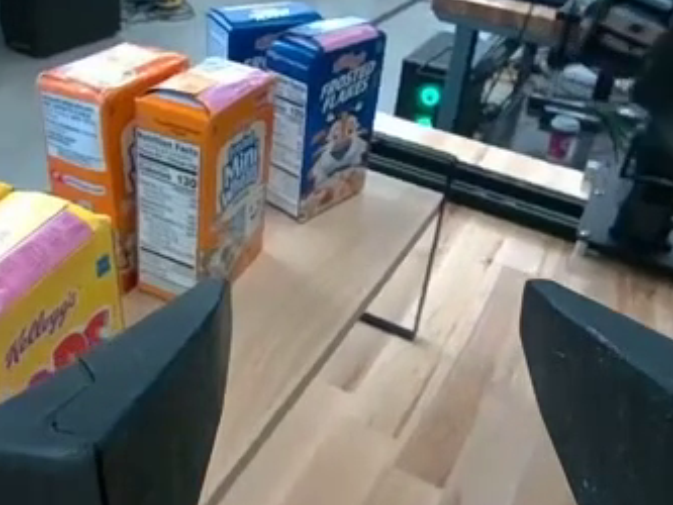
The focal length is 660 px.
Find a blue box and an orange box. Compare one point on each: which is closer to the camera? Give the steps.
Blue box: at (328, 53), depth ≈ 39.7 cm
Orange box: at (207, 110), depth ≈ 30.2 cm
Comparison: 30.2 < 39.7
Answer: orange box
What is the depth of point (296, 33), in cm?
39.9
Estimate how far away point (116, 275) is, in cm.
23.2
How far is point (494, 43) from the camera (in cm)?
215.5
